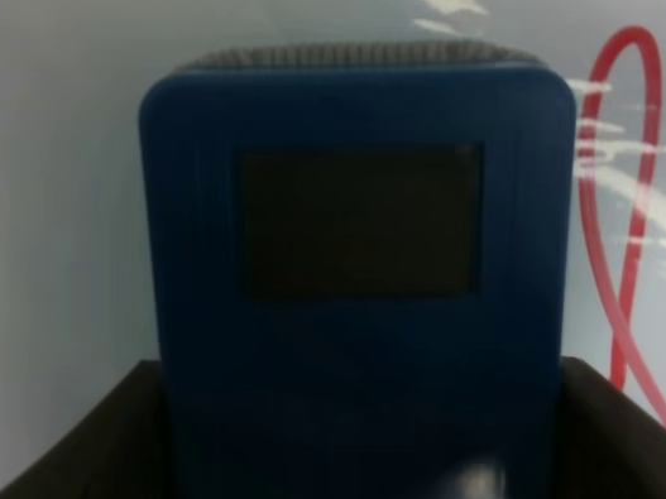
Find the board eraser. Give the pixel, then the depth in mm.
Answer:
(359,281), 108 mm

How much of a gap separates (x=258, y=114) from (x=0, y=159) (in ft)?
0.200

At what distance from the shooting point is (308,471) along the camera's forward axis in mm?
114

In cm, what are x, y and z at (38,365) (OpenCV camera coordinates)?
(-5.6, 2.2, 14.7)

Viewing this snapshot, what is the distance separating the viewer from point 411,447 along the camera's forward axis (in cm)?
11.3

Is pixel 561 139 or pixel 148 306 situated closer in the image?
pixel 561 139

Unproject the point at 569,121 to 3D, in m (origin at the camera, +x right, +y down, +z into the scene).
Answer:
(0.032, -0.017, 0.103)

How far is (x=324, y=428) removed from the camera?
112mm

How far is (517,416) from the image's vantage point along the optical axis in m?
0.113

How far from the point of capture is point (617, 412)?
110 mm

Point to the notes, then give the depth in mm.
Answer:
(633, 257), 139 mm

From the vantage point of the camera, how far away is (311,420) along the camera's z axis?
4.41 inches

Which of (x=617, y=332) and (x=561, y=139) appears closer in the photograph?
(x=561, y=139)

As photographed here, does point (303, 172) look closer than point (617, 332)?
Yes

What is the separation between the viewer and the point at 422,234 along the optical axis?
106 millimetres

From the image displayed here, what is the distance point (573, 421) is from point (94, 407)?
0.232 ft

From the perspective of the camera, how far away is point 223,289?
0.353 feet

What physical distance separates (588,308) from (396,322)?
50 mm
